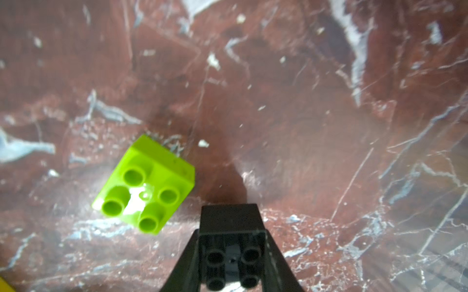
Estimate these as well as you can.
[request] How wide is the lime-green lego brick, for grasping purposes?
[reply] It's about 1.2 in across.
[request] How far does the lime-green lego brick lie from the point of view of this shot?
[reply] Estimated at 2.8 in.
